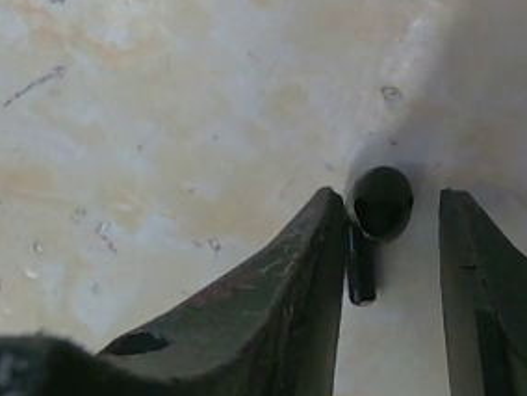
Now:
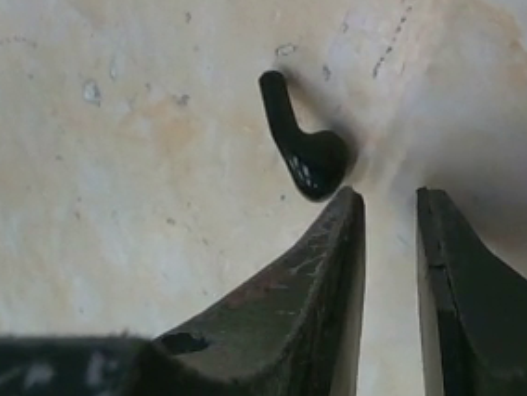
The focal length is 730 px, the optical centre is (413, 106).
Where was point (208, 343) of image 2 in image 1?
on the gripper
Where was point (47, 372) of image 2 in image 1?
on the gripper
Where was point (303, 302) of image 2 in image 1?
on the gripper
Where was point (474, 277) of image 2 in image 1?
on the gripper
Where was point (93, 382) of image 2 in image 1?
on the gripper
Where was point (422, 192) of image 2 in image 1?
on the gripper
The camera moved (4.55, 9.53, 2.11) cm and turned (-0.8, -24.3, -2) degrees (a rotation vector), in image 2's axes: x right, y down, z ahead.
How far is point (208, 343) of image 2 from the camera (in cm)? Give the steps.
Match in image 1: it moves with the camera, so can't triangulate
Estimated depth ≈ 7.3 cm
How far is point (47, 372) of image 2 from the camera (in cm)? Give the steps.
Match in image 1: it moves with the camera, so can't triangulate
Estimated depth ≈ 3.2 cm
